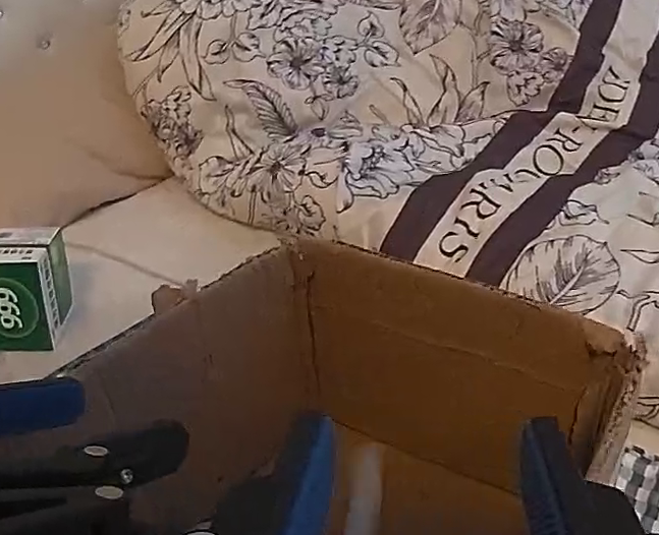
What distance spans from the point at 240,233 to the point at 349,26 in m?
0.288

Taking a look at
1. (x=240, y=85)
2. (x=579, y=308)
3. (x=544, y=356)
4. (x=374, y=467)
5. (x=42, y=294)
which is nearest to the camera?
(x=544, y=356)

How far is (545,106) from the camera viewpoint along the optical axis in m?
0.643

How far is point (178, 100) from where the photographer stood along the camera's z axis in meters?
0.739

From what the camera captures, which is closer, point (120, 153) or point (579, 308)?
point (579, 308)

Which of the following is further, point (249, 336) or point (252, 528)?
point (249, 336)

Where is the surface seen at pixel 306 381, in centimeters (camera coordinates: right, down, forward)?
(-1.7, 7.7, 41.9)

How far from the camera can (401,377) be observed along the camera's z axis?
371mm

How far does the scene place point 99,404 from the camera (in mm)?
287

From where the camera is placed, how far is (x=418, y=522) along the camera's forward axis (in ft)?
1.149

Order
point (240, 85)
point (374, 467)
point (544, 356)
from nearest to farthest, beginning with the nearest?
point (544, 356) < point (374, 467) < point (240, 85)

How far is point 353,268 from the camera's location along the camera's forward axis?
35.8 centimetres

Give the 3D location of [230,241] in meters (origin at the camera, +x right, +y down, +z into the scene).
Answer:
(-0.106, -0.027, 0.668)

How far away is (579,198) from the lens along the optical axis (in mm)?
537

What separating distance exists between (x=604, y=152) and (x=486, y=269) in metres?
0.215

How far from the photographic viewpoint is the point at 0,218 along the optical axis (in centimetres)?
70.1

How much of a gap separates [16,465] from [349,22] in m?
0.698

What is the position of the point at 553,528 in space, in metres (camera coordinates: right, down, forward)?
(0.031, 0.037, 0.079)

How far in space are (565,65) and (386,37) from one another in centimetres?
22.3

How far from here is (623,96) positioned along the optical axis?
622 millimetres

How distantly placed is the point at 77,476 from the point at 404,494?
0.264 meters

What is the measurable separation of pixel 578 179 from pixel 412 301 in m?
0.311

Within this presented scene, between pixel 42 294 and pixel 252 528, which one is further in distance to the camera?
pixel 42 294
